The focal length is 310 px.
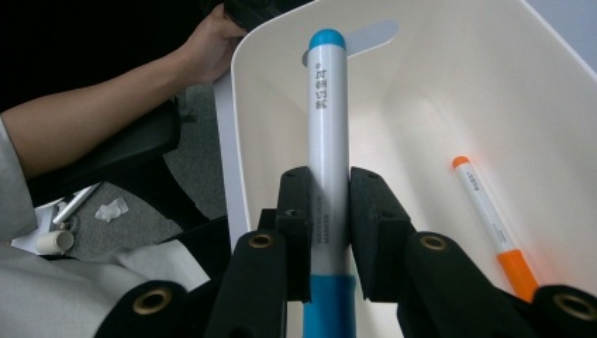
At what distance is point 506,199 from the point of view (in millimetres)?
250

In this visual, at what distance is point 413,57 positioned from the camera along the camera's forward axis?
275mm

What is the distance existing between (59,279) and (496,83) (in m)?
0.45

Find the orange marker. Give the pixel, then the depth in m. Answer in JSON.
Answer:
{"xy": [487, 218], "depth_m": 0.246}

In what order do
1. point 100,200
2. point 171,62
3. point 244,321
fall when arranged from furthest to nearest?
point 100,200
point 171,62
point 244,321

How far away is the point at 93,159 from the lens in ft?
1.25

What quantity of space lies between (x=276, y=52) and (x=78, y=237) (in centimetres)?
141.3

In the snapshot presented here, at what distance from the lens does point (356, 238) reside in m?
0.09

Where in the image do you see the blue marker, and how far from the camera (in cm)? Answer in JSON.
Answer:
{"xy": [327, 141], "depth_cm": 10.5}

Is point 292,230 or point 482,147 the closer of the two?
point 292,230

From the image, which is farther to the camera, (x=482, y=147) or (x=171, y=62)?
(x=171, y=62)

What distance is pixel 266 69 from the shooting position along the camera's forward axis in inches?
10.07

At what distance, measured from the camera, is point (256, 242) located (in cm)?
7.3

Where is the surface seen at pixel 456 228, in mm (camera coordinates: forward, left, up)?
(258, -135, -50)

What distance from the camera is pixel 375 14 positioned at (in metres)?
0.24

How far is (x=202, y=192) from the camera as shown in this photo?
3.954 feet

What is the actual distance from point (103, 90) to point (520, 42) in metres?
0.41

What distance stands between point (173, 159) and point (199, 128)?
0.569ft

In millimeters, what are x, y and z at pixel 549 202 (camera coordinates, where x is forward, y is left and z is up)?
(205, -171, -21)
